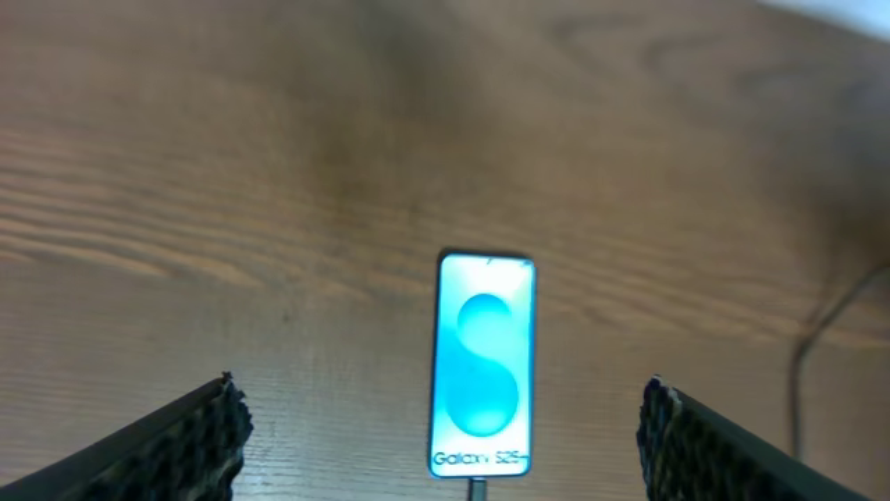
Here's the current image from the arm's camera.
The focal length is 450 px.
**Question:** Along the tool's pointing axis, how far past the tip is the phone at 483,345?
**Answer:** about 19.9 centimetres

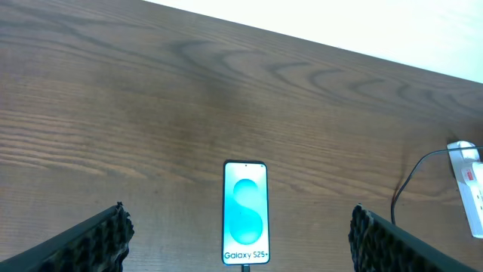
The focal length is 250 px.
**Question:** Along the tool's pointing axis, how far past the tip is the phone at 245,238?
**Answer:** about 20.4 centimetres

